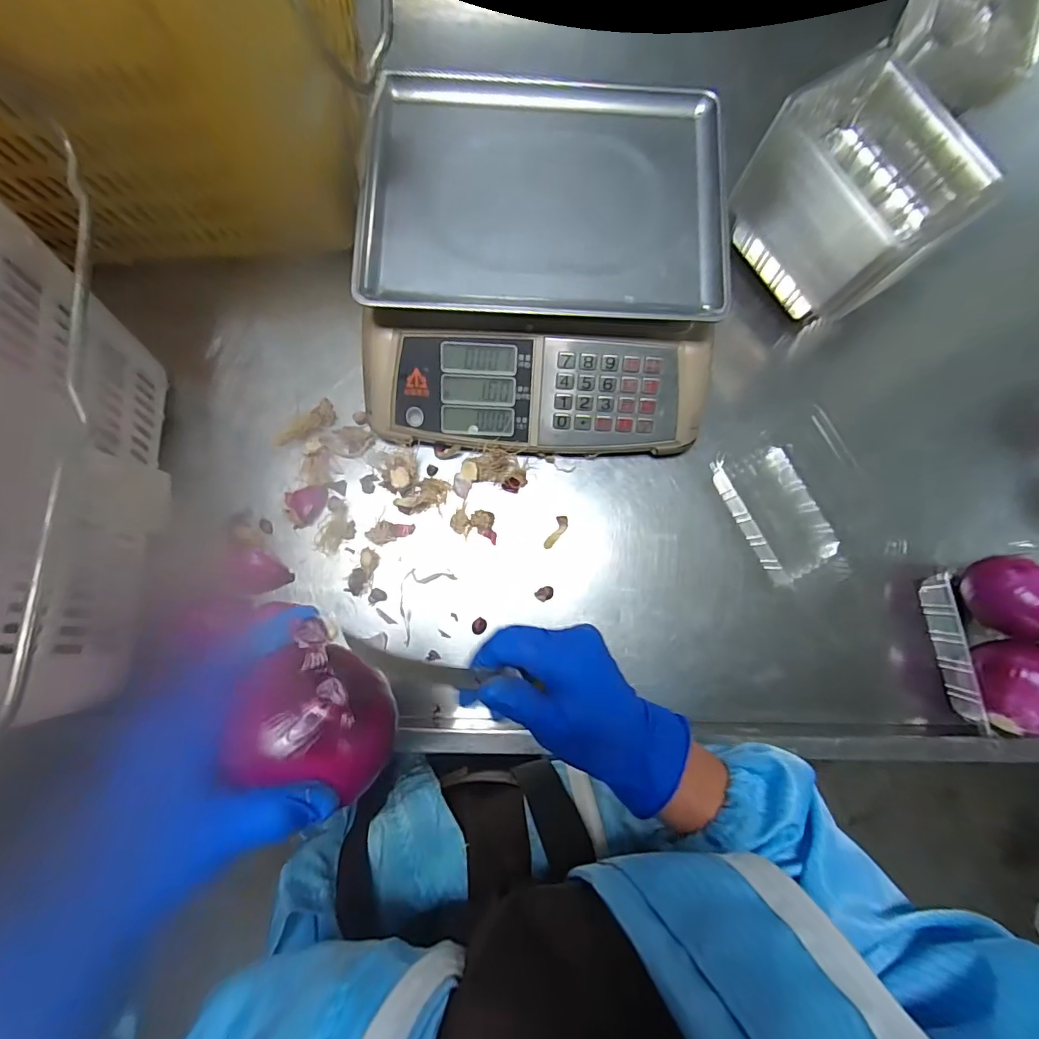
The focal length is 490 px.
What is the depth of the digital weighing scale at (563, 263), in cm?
49.9
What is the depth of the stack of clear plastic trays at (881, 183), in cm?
50.0
